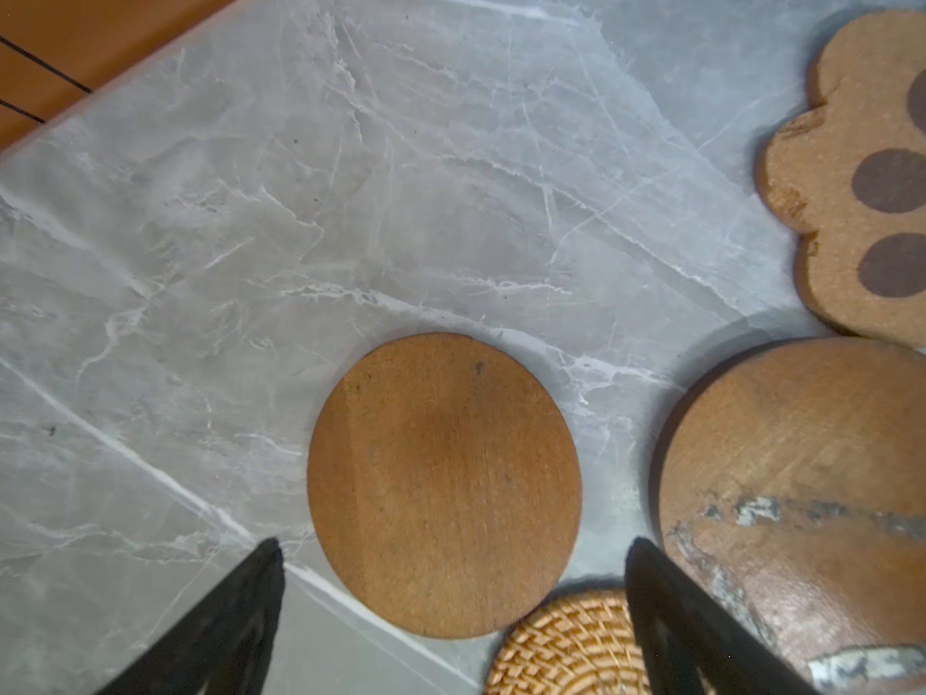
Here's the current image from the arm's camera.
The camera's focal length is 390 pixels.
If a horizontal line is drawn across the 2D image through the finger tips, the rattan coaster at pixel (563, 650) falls below it.
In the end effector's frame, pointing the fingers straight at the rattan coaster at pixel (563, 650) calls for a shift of 0.042 metres to the right and 0.077 metres down.
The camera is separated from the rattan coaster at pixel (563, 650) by 0.148 metres.
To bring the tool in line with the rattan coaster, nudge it right.
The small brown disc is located 0.058 metres from the end effector's fingertips.
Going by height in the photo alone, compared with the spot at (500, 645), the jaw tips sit higher.
